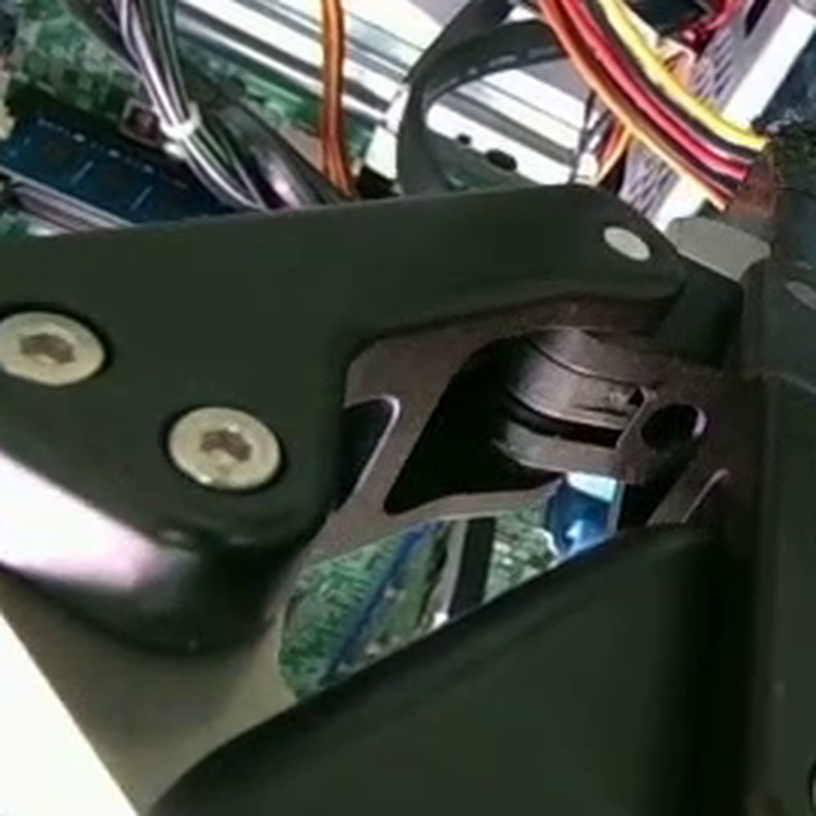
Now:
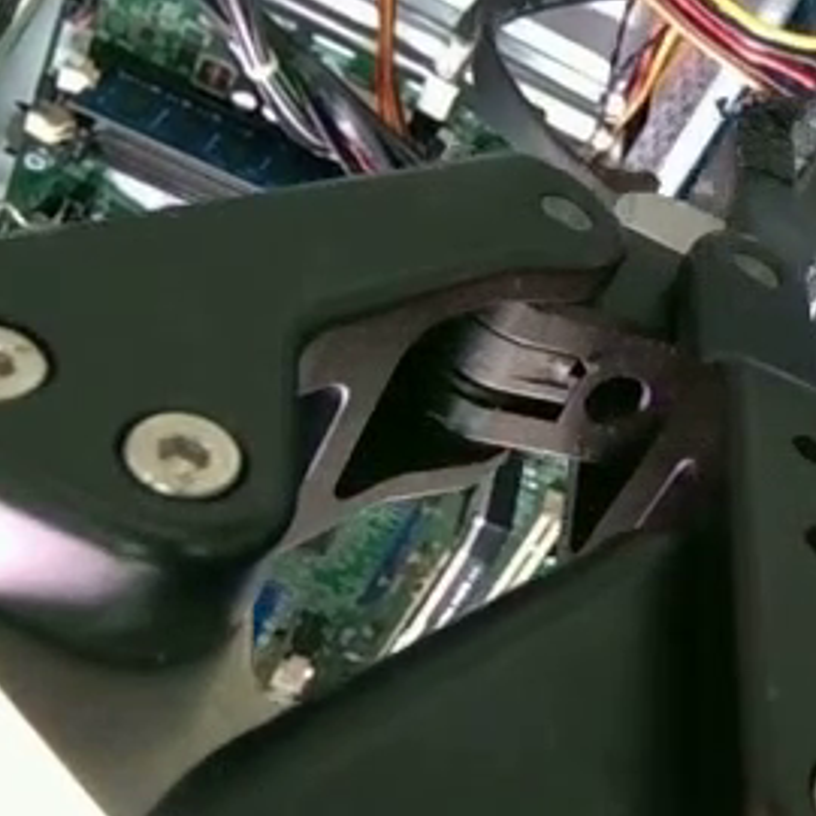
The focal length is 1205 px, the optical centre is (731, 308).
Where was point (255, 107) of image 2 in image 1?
[184, 161]
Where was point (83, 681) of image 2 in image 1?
on the gripper
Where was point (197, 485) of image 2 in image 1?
on the gripper
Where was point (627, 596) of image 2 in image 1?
on the gripper
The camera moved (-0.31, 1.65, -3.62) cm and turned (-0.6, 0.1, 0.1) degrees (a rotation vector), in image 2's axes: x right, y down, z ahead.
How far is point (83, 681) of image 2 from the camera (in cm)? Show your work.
In image 1: it moves with the camera, so can't triangulate
Estimated depth ≈ 6.5 cm
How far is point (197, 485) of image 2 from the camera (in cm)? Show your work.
In image 1: it moves with the camera, so can't triangulate
Estimated depth ≈ 6.7 cm
